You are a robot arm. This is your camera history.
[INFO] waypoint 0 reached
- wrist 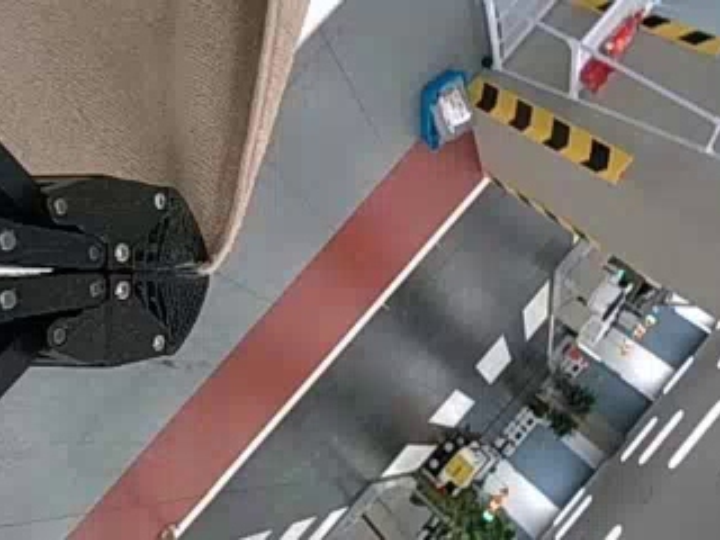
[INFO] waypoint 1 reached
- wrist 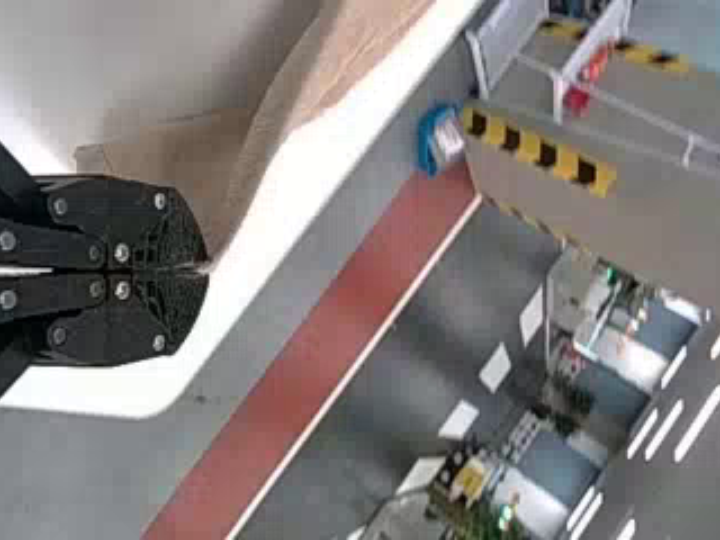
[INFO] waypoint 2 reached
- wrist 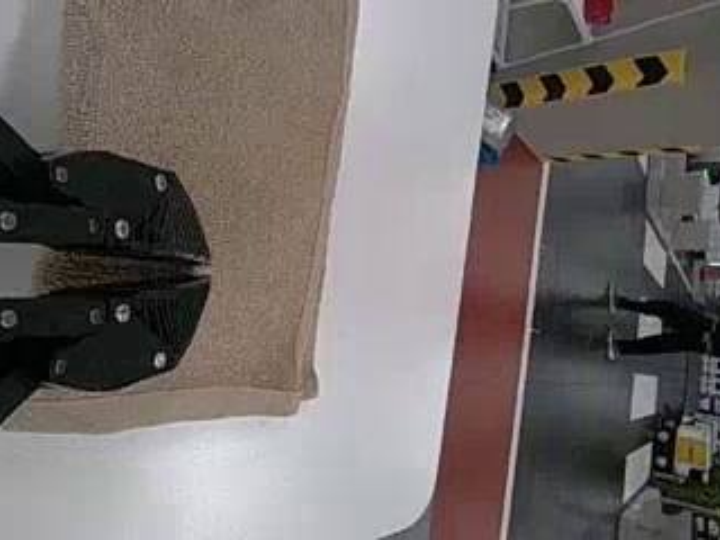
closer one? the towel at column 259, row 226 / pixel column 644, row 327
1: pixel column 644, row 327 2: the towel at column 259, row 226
2
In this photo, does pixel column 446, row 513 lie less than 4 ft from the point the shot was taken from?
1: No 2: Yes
1
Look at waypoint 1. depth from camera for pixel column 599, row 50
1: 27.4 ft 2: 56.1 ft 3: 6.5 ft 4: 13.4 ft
3
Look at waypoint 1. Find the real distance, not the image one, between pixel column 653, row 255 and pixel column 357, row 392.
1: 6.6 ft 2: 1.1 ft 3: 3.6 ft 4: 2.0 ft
1
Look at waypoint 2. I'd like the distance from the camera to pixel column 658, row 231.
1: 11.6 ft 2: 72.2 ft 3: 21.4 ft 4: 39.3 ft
3
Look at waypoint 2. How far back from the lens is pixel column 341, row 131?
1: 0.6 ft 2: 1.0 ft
2
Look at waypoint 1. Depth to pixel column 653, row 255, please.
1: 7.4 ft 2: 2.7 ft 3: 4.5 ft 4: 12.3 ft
1
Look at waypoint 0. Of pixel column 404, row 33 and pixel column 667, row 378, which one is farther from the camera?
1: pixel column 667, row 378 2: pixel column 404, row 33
1
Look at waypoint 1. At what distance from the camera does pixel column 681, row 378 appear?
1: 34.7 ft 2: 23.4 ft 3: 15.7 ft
1
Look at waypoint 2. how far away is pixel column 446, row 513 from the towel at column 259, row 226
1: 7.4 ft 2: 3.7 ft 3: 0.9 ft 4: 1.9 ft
1
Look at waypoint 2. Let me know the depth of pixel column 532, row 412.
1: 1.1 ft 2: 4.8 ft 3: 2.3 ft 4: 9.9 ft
4
